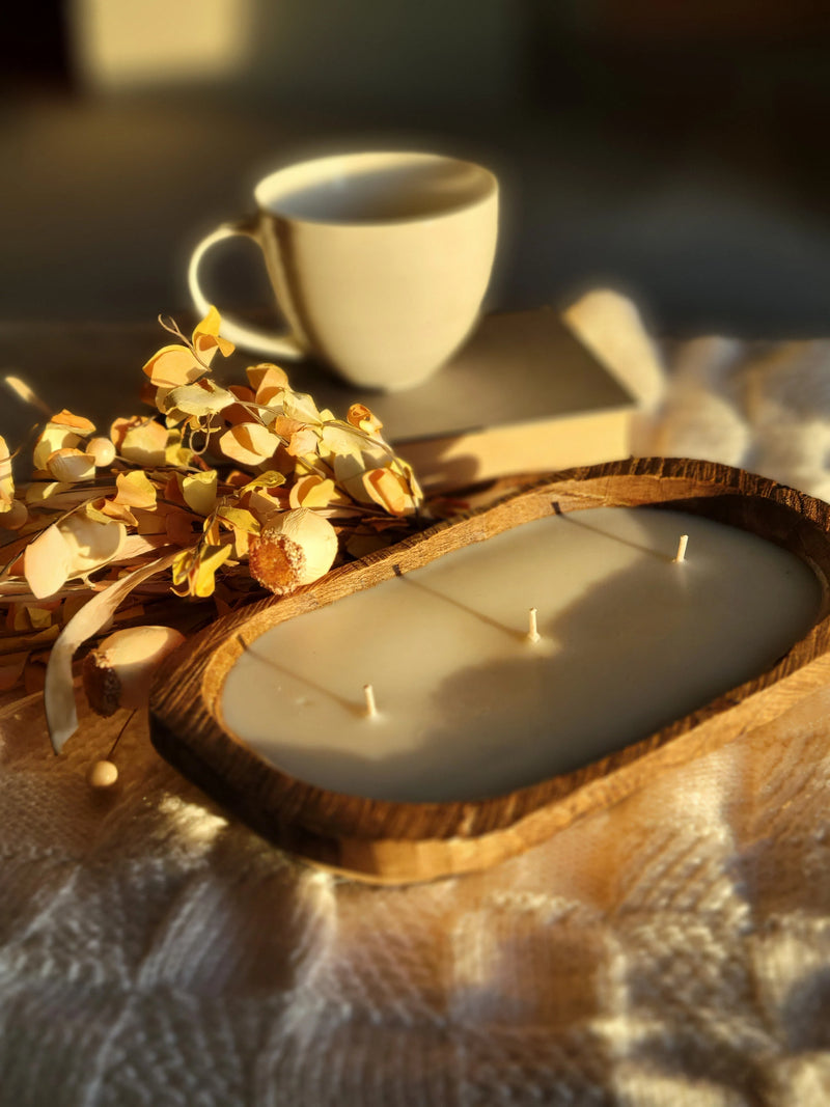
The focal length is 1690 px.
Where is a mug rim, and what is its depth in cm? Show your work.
Pixel: (368, 163)
Opposite edges: (253, 189), (497, 183)
Apparent size = √((497 - 253)² + (189 - 183)²) = 244 px
Physical size ≈ 9.5 cm
Distance from the camera = focal length · physical size / apparent size = 1690 · 9.5 / 244 = 65.8 cm
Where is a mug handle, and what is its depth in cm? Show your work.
Pixel: (230, 324)
Opposite edges: (204, 236), (275, 357)
Apparent size = √((275 - 204)² + (357 - 236)²) = 140 px
Physical size ≈ 5.5 cm
Distance from the camera = focal length · physical size / apparent size = 1690 · 5.5 / 140 = 66.4 cm
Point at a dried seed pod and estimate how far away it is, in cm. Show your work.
Pixel: (127, 666)
Opposite edges: (89, 702), (171, 627)
Apparent size = √((171 - 89)² + (702 - 627)²) = 111 px
Physical size ≈ 3.3 cm
Distance from the camera = focal length · physical size / apparent size = 1690 · 3.3 / 111 = 50.2 cm
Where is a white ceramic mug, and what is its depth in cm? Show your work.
Pixel: (369, 263)
Opposite edges: (195, 302), (496, 231)
Apparent size = √((496 - 195)² + (302 - 231)²) = 309 px
Physical size ≈ 11.6 cm
Distance from the camera = focal length · physical size / apparent size = 1690 · 11.6 / 309 = 63.4 cm
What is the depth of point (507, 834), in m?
0.437
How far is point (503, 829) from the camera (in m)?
0.435
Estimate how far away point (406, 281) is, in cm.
61.7
